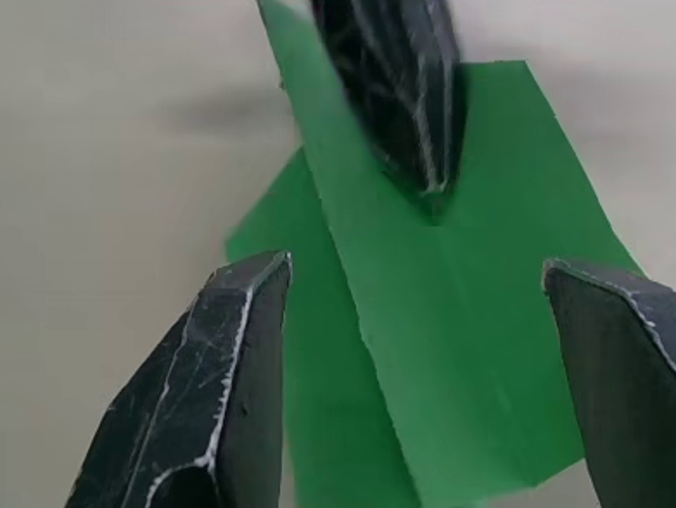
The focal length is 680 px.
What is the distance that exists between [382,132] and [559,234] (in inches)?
1.90

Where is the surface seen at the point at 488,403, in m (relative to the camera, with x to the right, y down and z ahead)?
(0.031, 0.030, 0.138)

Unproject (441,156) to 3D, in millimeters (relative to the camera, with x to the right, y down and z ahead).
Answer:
(23, -21, 146)

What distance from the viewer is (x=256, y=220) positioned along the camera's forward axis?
0.546ft

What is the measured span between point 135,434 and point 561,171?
0.128 meters

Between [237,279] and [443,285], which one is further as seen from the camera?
[443,285]

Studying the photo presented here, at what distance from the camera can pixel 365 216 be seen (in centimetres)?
15.7

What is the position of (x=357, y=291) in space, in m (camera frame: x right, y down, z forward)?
(0.004, 0.008, 0.146)

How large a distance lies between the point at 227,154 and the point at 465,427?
0.300 ft

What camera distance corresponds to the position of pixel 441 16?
0.148 m

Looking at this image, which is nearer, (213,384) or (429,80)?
(213,384)

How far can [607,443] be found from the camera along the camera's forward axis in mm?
79

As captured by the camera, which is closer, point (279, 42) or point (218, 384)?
point (218, 384)

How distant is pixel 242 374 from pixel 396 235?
8.8 centimetres

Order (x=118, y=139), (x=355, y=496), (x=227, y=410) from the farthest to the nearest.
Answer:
(x=118, y=139) > (x=355, y=496) > (x=227, y=410)

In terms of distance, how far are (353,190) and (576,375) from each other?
0.268 ft

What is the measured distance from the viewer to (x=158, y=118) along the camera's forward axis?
182 millimetres

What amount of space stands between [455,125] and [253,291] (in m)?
0.086

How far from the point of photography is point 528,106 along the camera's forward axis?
0.552 feet

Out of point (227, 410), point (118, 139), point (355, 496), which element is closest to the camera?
point (227, 410)

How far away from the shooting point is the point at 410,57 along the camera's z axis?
5.57 inches

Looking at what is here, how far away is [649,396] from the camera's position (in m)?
0.070

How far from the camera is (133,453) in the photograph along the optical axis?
63mm
